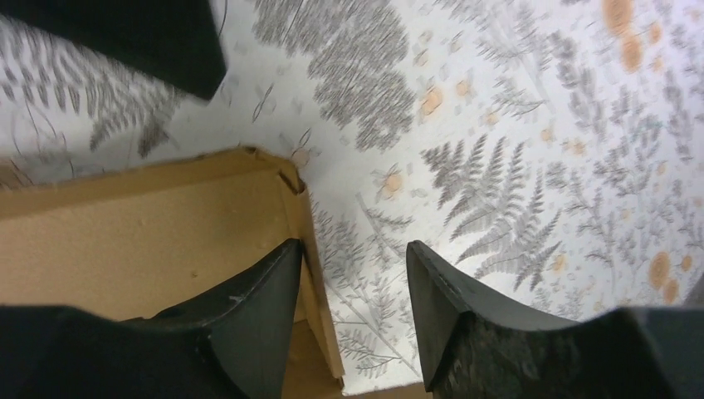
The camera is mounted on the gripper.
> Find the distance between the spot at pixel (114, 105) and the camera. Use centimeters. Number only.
16
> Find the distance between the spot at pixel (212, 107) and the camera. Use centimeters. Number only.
17
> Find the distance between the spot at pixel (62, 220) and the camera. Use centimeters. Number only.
14
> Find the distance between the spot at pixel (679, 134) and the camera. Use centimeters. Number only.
36
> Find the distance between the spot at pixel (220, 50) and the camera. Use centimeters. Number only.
9
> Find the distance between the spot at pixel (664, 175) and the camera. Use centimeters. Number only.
35
